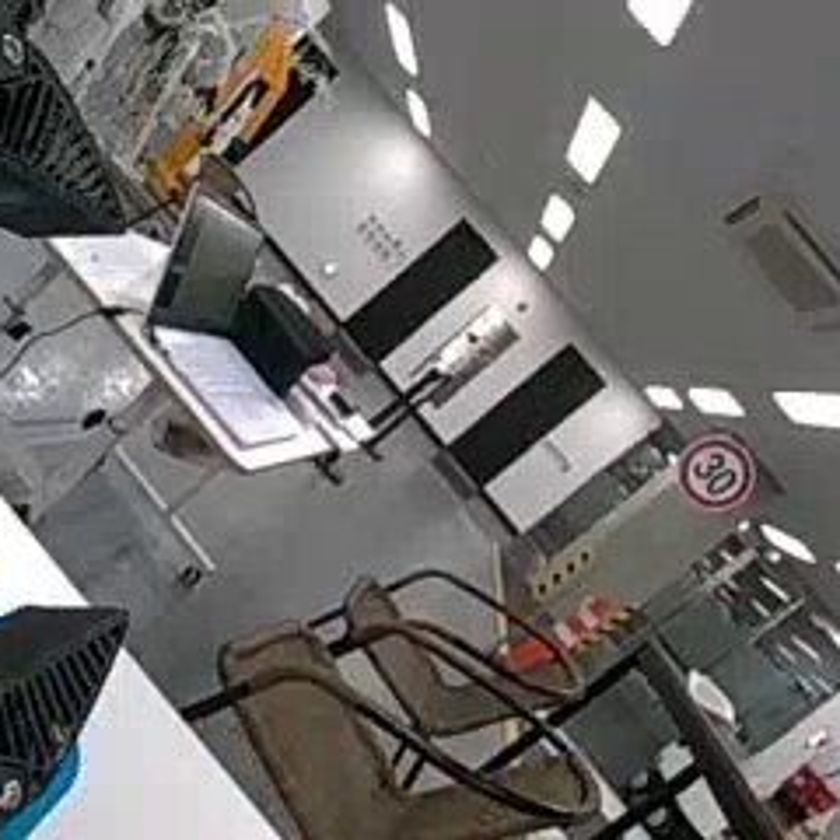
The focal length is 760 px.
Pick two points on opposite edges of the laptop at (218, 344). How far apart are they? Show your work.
True size ≈ 38.6 cm
Opposite edges: (189, 198), (239, 442)
Size in the image = sqrt((239 - 189)^2 + (442 - 198)^2) = 249 px
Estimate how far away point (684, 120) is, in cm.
390.4
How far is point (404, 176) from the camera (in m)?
8.118
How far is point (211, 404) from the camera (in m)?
1.151
